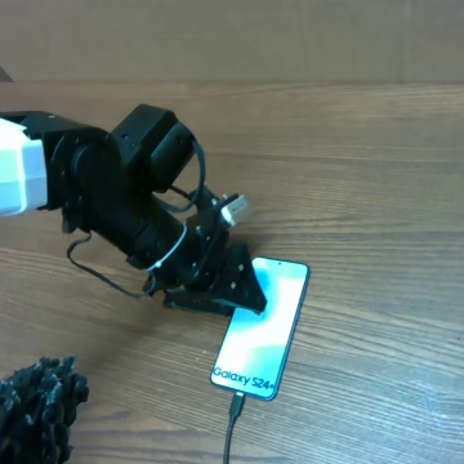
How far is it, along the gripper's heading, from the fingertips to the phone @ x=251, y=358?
28.0 cm
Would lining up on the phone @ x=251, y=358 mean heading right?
no
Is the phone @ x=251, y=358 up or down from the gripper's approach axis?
down
